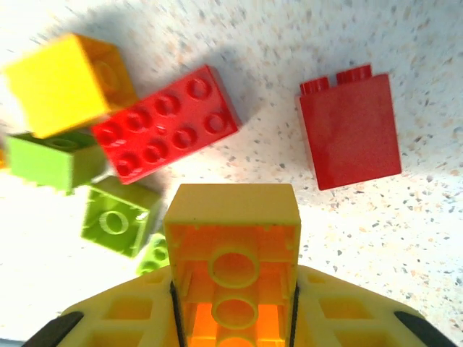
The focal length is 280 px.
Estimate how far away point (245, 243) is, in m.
0.065
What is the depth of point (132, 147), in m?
0.131
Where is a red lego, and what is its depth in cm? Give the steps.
Location: (190, 115)
Edge pixels: (107, 155), (227, 95)
Apparent span = √((227 - 107)² + (155 - 95)²) = 134 px
Actual span ≈ 6.3 cm
Depth = focal length × actual span / apparent span = 280 × 6.3 / 134 = 13.2 cm
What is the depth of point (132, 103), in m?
0.136
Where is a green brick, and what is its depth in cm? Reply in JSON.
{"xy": [63, 162], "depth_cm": 12.5}
